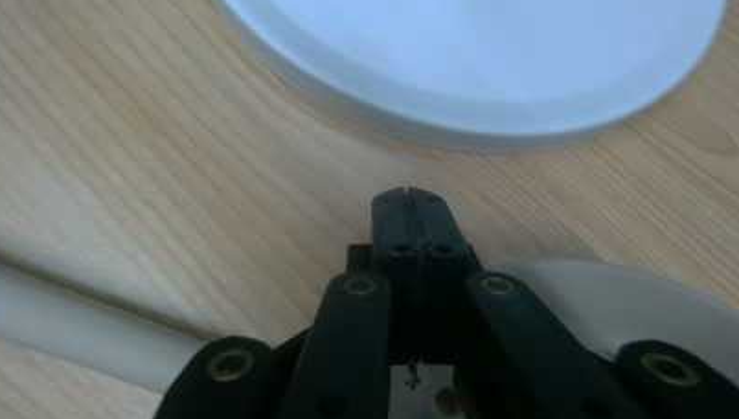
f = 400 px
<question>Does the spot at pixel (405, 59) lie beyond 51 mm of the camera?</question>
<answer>Yes.</answer>
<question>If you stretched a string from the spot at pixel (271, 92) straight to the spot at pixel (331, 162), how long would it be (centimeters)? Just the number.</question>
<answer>3.1</answer>
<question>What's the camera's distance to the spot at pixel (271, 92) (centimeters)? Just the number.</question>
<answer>12.7</answer>
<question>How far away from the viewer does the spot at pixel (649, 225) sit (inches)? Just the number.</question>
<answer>5.2</answer>
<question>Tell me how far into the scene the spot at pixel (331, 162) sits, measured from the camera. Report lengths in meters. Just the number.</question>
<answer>0.123</answer>
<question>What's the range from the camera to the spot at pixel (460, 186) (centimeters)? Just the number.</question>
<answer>12.6</answer>
